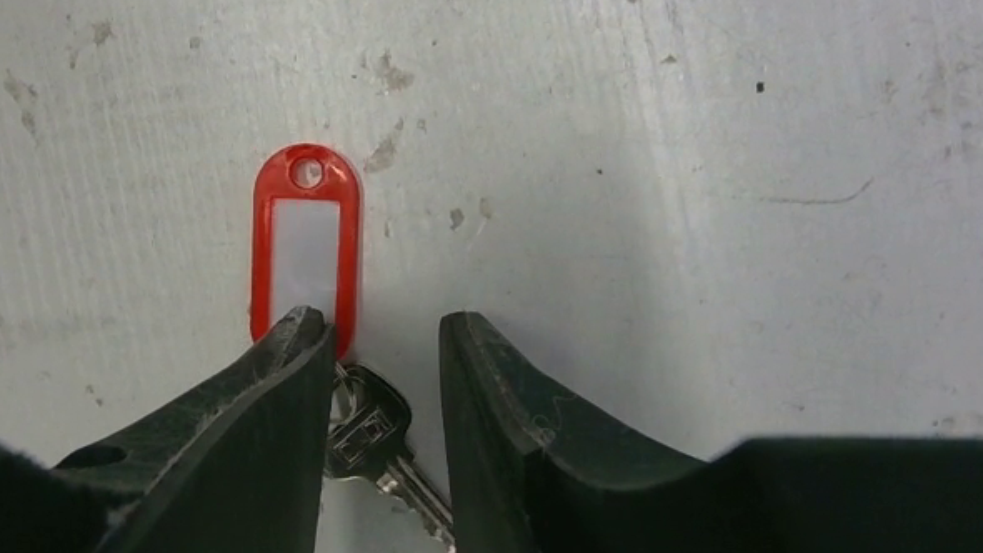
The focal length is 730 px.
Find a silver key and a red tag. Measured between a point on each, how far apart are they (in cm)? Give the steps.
Silver key: pixel (365, 455), depth ≈ 15.6 cm
Red tag: pixel (307, 182), depth ≈ 15.5 cm
Gap in the image plane ≈ 6.0 cm
Depth gap = 15.6 − 15.5 = 0.1 cm
Distance = √(gap in the image plane² + depth gap²) = √(6.0² + 0.1²) = 6.0 cm
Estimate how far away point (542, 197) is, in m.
0.146
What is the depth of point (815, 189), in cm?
13.5
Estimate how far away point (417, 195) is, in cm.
15.1
